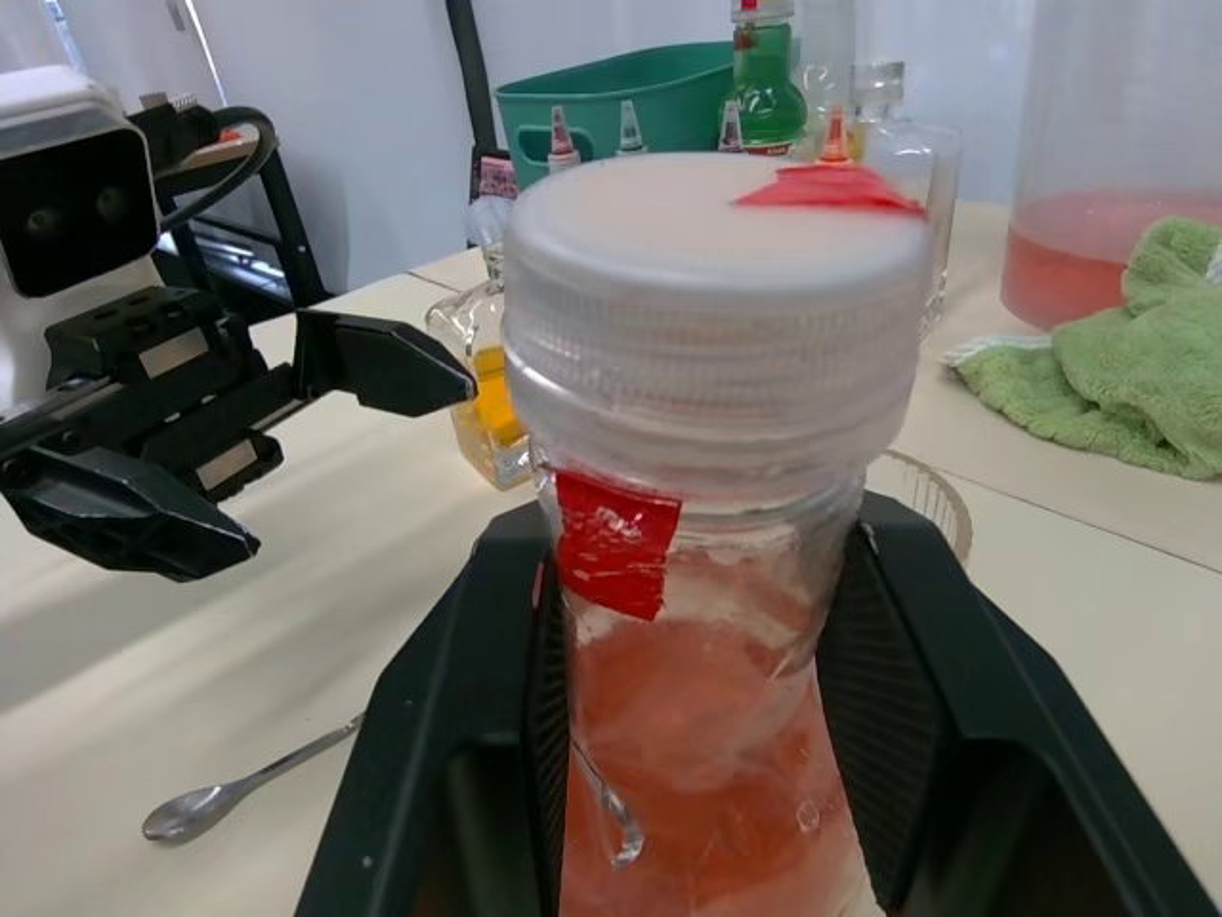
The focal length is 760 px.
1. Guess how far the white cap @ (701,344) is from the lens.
About 5.7cm
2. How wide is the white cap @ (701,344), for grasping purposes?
About 3.5cm
